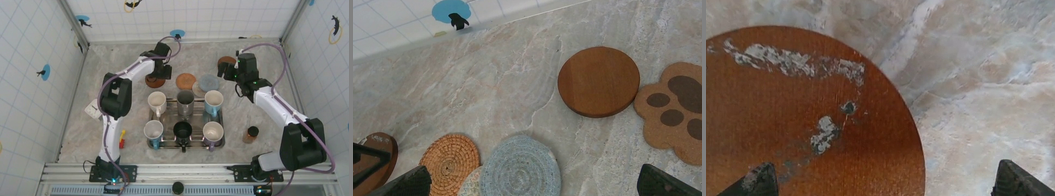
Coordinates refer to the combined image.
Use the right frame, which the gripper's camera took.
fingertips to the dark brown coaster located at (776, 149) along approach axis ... 0.02 metres
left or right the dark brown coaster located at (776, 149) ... left
